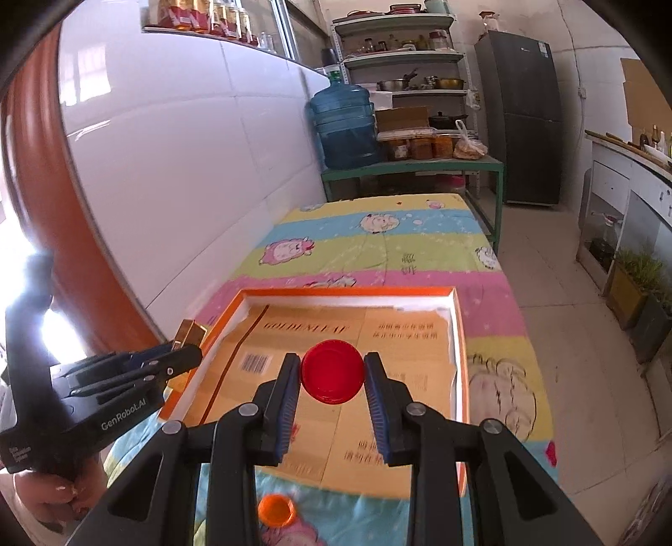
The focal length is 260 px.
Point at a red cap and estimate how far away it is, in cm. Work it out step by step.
Pixel: (332, 366)
Edges: (332, 339), (332, 404)
Size in the image = 404 - 339 = 65 px
Real size: about 3.0 cm
Distance from the camera = focal length * real size / size in the image = 260 * 3.0 / 65 = 12.0 cm
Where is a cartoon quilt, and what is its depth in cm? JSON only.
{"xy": [397, 240], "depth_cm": 45.9}
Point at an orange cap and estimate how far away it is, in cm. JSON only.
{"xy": [276, 508], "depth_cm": 15.4}
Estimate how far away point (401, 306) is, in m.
0.31
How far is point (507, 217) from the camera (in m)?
1.50
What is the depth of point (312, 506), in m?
0.16
